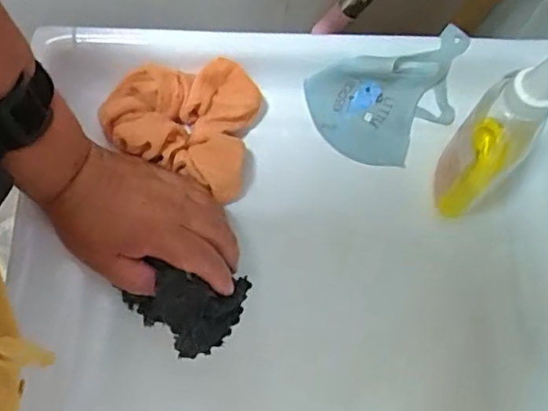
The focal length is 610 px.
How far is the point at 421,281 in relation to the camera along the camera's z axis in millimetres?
510

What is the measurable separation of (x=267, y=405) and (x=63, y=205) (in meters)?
0.263

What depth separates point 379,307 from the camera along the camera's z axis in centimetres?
52.3

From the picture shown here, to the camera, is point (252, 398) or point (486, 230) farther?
point (252, 398)

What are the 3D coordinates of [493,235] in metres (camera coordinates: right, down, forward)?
(0.175, 0.024, 0.492)

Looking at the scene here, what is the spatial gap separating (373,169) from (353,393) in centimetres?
19.7

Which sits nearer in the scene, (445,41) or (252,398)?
(445,41)

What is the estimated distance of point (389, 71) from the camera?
0.488 metres

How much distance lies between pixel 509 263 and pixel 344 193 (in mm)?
142

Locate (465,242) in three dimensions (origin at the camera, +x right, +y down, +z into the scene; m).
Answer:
(0.154, 0.030, 0.497)

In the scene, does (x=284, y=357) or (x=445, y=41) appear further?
(x=284, y=357)

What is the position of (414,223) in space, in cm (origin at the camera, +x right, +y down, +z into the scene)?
(11.5, 1.5, 50.3)

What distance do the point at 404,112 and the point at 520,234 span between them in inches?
5.27

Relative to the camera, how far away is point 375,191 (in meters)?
0.504

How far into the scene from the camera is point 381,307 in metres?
0.523

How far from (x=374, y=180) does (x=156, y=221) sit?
0.619ft

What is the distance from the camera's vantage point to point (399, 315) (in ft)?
1.706

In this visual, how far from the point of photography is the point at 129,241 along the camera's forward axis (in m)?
0.412

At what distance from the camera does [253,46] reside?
496 mm

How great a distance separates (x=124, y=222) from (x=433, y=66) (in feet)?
0.904

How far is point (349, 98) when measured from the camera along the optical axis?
50.8 centimetres
